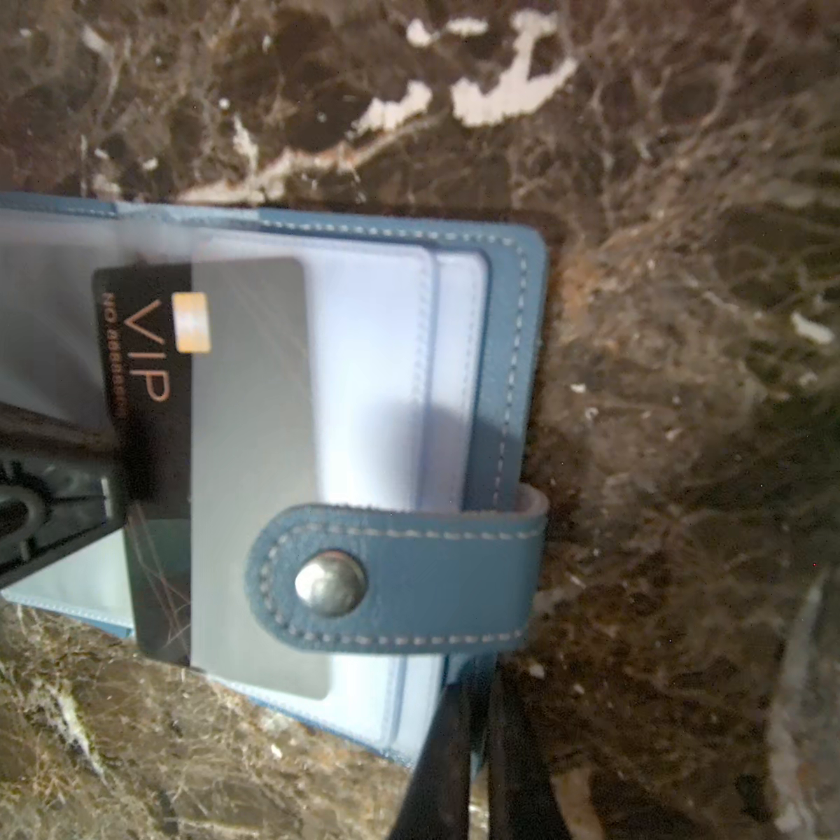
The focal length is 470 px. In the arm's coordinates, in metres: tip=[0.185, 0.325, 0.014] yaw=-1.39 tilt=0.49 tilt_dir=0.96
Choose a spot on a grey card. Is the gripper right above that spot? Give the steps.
Grey card: pixel (255, 477)
Spot straight below the gripper: (478, 692)
Offset right in the image ≈ -0.043 m
Offset up in the image ≈ 0.042 m
Image right, in the arm's axes = (cos(yaw), sin(yaw)) = (cos(-1.39), sin(-1.39)) = (0.180, -0.984)
Image up, in the arm's axes = (-sin(yaw), cos(yaw)) = (0.984, 0.180)
Move = offset right · image right + offset up · image up = -0.043 · (0.180, -0.984) + 0.042 · (0.984, 0.180) = (0.034, 0.050) m
New position = tip + move = (0.185, 0.325) + (0.034, 0.050) = (0.219, 0.375) m
Distance to move = √(0.034² + 0.050²) = 0.060 m
Lined up (within 0.02 m)? 0.060 ≥ 0.02, so no
